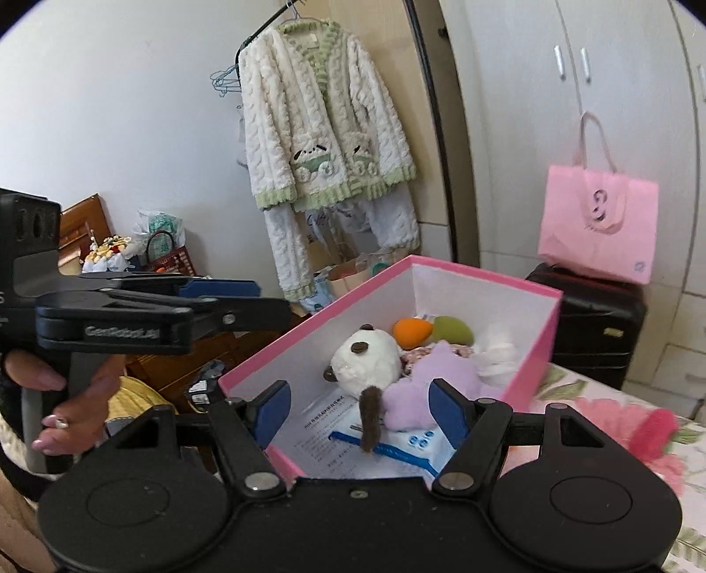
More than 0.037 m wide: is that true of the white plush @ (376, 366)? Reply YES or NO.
YES
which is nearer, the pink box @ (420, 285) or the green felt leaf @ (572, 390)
green felt leaf
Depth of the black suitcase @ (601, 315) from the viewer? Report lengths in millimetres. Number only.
626
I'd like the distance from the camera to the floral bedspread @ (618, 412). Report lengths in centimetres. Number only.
26.3
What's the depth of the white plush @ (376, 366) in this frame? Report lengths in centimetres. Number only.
32.0
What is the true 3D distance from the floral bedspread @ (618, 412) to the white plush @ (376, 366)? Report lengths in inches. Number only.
11.0
